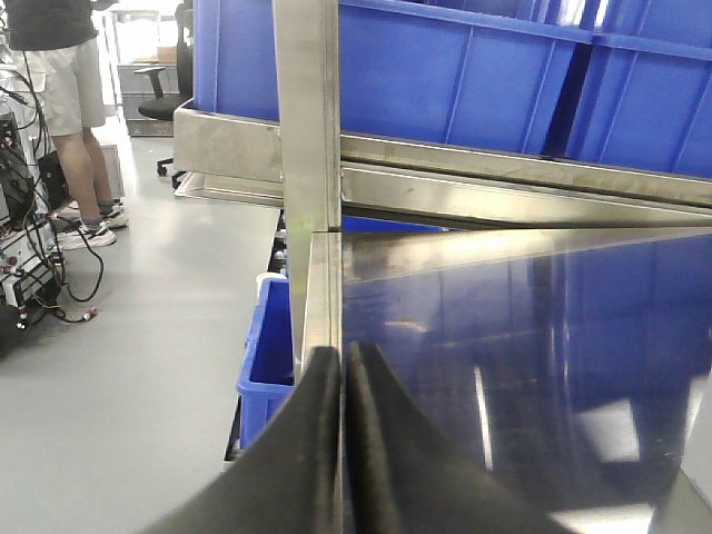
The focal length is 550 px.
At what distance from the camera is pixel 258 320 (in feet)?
3.466

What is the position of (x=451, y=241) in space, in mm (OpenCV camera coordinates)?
(119, -1, 605)

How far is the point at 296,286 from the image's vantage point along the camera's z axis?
66.9 centimetres

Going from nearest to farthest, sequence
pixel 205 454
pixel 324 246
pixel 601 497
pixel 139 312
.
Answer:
pixel 601 497 → pixel 324 246 → pixel 205 454 → pixel 139 312

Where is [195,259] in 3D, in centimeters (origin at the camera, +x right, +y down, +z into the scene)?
(-66.2, 7.7, 246.2)

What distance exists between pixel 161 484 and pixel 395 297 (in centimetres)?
112.4

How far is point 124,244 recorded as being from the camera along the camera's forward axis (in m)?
2.627

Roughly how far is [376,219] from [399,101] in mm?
152

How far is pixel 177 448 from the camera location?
4.780 ft

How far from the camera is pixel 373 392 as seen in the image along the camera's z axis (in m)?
0.096

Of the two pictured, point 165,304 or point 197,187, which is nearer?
point 197,187

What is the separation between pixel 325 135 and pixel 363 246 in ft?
0.416

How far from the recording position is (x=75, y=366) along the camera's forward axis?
1784 mm

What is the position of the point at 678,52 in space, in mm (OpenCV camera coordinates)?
(393, -223, 650)

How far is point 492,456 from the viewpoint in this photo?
31.8cm

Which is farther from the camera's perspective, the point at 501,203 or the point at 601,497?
the point at 501,203

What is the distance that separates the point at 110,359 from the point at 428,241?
5.009ft

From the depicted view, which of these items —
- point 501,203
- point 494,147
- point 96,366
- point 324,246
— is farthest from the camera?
point 96,366

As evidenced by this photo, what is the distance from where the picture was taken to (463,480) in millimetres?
71

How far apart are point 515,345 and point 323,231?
0.278m

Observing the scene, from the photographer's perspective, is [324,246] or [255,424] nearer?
[324,246]

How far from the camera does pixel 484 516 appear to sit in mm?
63

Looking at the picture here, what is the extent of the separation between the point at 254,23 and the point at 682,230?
55.0 cm
